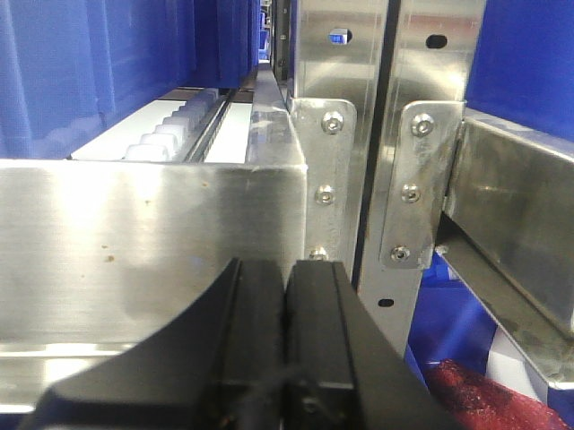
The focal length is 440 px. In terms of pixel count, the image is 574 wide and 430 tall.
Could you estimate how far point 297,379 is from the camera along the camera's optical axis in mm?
70

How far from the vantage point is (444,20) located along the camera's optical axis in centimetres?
24.9

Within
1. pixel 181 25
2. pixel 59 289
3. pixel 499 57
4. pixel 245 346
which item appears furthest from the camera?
pixel 181 25

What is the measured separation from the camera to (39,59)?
0.653 feet

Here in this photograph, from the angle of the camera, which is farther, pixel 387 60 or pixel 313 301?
pixel 387 60

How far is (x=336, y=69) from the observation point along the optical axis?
25.3 centimetres

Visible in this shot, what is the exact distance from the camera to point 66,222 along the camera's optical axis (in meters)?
0.155

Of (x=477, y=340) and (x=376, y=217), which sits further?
(x=477, y=340)

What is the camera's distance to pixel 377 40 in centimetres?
24.7

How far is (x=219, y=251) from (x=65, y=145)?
12.7cm

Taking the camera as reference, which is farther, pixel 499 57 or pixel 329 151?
pixel 499 57

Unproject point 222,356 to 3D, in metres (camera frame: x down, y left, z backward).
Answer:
(0.026, 0.009, -0.070)

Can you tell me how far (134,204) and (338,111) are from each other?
146 millimetres

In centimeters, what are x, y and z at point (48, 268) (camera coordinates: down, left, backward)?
(2.6, 7.9, -15.5)

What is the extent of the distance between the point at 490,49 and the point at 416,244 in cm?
22.3

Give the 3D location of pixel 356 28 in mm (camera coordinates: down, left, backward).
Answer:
(-91, -44, -243)

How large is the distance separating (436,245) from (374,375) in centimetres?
27.0

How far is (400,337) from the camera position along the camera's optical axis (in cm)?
39.6

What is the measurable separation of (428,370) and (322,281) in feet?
2.908

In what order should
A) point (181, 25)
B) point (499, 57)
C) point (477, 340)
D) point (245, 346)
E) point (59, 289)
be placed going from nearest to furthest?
point (245, 346) < point (59, 289) < point (499, 57) < point (181, 25) < point (477, 340)

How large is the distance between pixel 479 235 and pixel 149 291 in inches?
8.48

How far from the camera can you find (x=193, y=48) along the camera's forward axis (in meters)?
0.573

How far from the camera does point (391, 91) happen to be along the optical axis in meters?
0.268
